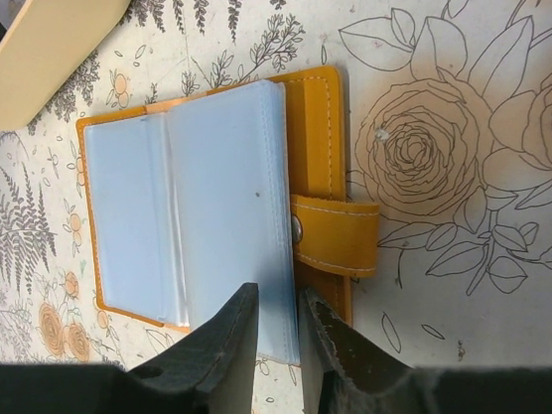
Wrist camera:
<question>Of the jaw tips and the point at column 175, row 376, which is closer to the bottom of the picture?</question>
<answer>The point at column 175, row 376</answer>
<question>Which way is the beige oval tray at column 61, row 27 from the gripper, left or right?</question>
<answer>Left</answer>
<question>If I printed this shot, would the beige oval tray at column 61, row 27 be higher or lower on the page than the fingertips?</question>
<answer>Higher</answer>
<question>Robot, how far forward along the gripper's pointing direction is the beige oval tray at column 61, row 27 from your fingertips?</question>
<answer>103 mm</answer>
